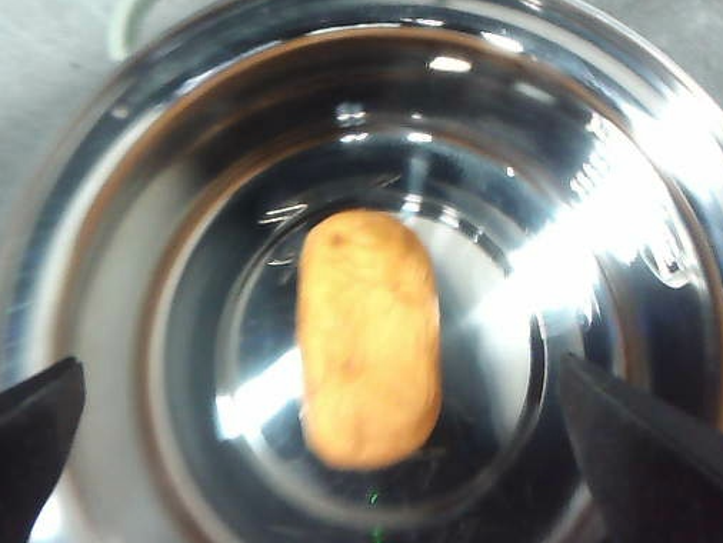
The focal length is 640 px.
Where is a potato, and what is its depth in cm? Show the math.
Location: (367, 302)
Edge pixels: (363, 210), (372, 467)
Size in the image = √((372 - 363)² + (467 - 210)²) = 257 px
Real size ≈ 9.0 cm
Distance from the camera = focal length × real size / size in the image = 640 × 9.0 / 257 = 22.4 cm
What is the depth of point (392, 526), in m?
0.250
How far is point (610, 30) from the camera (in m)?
0.192
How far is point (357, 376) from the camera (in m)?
0.215
